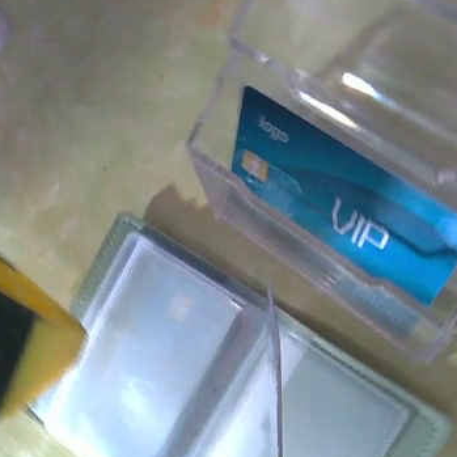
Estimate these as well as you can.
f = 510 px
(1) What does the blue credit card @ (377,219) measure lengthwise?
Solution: 8.4 cm
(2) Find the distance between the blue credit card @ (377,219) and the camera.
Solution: 15.6 cm
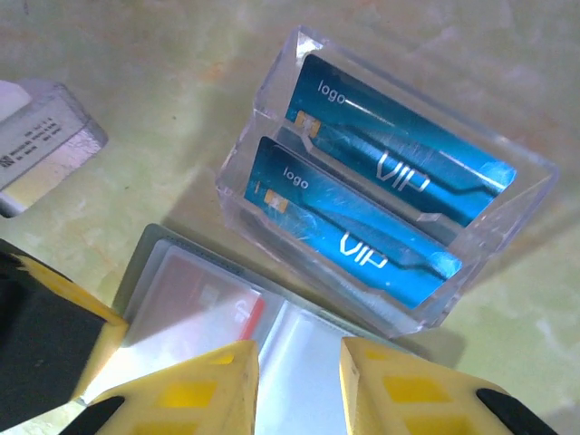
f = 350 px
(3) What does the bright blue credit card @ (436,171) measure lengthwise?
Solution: 8.4 cm
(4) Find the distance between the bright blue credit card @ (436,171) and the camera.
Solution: 12.9 cm
